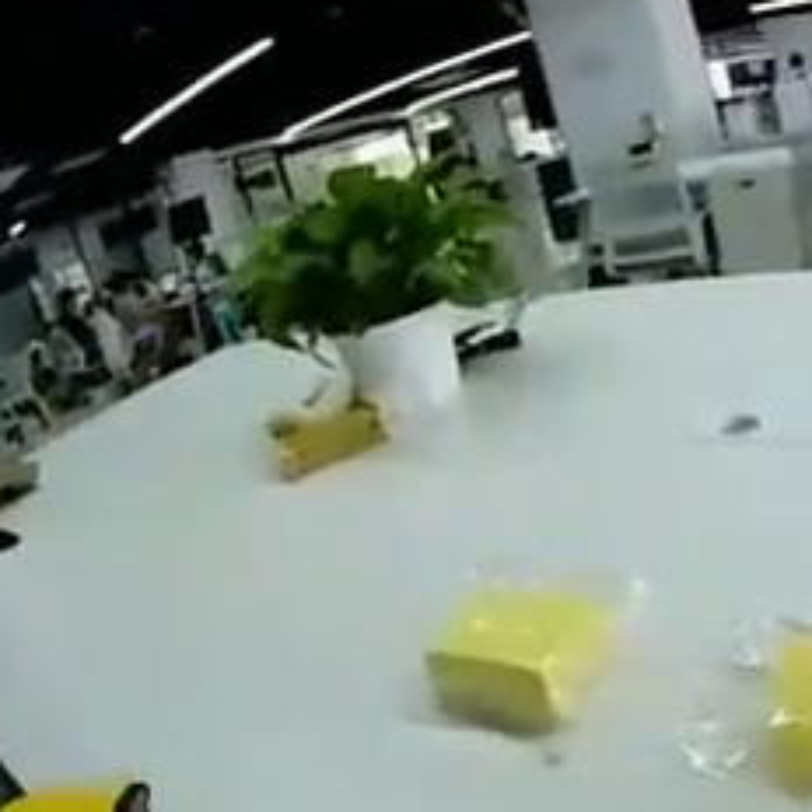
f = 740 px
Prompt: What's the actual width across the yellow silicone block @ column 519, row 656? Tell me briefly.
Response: Roughly 88 millimetres.

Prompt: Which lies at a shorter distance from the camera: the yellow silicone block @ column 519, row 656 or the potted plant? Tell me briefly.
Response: The yellow silicone block, it seems.

